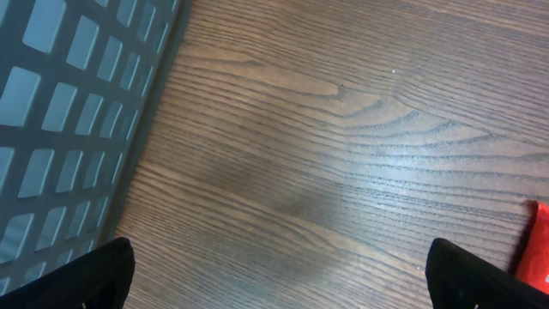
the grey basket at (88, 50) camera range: 15 centimetres
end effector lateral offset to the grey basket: 10 centimetres left
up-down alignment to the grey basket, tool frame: 6 centimetres up
